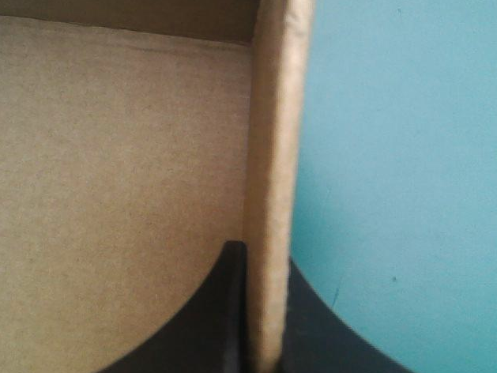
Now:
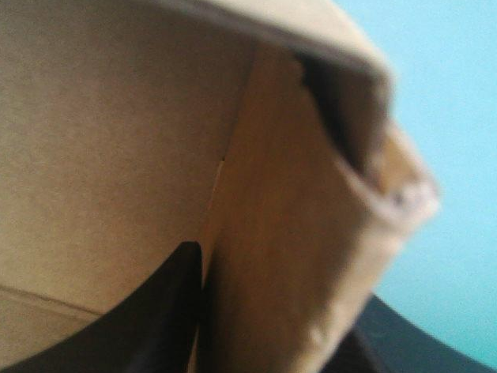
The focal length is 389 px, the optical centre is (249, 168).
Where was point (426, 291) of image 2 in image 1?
[480, 293]
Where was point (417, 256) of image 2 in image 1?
[466, 257]
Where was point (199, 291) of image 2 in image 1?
on the gripper
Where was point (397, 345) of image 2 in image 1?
on the gripper
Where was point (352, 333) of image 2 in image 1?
on the gripper
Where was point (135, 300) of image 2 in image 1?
on the gripper
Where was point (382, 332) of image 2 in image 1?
on the gripper
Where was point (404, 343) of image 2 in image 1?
on the gripper
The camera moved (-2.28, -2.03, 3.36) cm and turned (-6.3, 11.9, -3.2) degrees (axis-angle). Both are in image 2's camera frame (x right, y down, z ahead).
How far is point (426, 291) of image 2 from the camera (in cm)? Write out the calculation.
In image 1: (480, 293)
Lens distortion: small
With the camera's turn undone = (480, 293) rotated by (6.3, -11.9, 3.2) degrees = (372, 247)
Disparity in x = 372 - 426 = -54 px
Pixels from centre = 372 - 249 = 123 px
Depth = (focal length · move right - pixels from centre · move ahead) / disparity = (389 · (-2.28) - 123 · 3.36) / (-54) = (-886.92 - 413.28) / (-54) = -1300.2 / (-54) = 24.1 cm
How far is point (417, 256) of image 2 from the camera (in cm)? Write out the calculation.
In image 1: (466, 257)
Lens distortion: small
With the camera's turn undone = (466, 257) rotated by (6.3, -11.9, 3.2) degrees = (363, 216)
Disparity in x = 363 - 417 = -54 px
Pixels from centre = 363 - 249 = 114 px
Depth = (focal length · move right - pixels from centre · move ahead) / disparity = (389 · (-2.28) - 114 · 3.36) / (-54) = (-886.92 - 383.04) / (-54) = -1269.96 / (-54) = 23.5 cm
